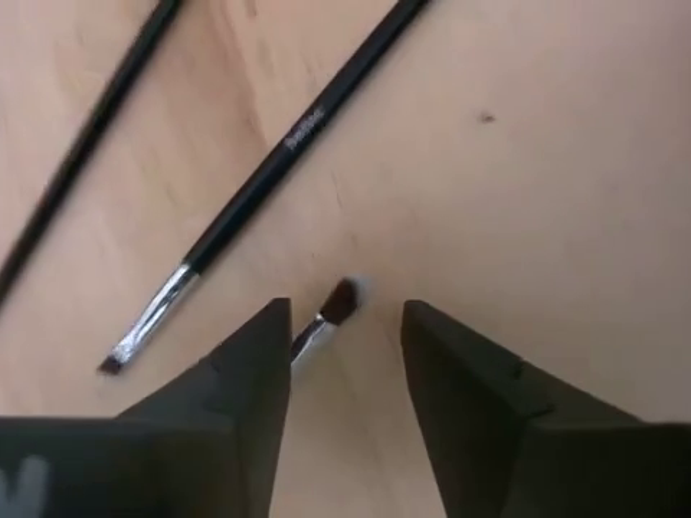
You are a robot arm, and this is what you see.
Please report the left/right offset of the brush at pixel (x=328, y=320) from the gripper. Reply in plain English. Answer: To be in line with the brush at pixel (x=328, y=320), the fingertips should slide 0.6 centimetres to the left.
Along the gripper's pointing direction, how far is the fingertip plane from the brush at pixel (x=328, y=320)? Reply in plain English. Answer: The brush at pixel (x=328, y=320) lies ahead of the gripper tips, along the gripper axis, by 0.7 centimetres.
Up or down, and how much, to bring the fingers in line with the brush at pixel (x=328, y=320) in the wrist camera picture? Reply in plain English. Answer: The end-effector-frame vertical offset from the gripper line to the brush at pixel (x=328, y=320) comes out to 0.2 centimetres up.
